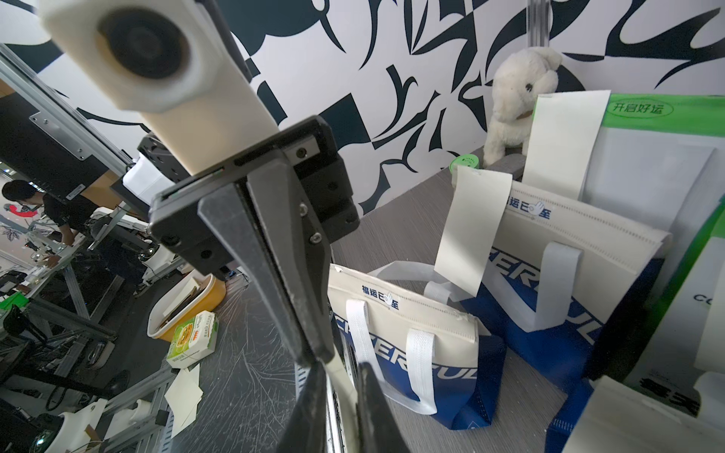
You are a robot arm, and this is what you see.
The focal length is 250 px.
The separation between the fingertips and the blue-and-white bag seen at x=569, y=275 measures 24.6 cm.
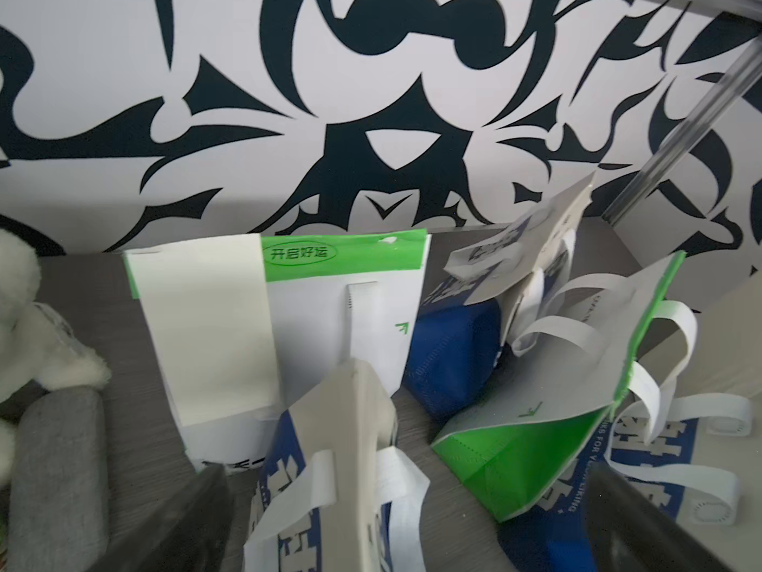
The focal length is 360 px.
The separation between the fingertips and the whole takeout receipt seen at x=206, y=328 measures 19.5 cm.
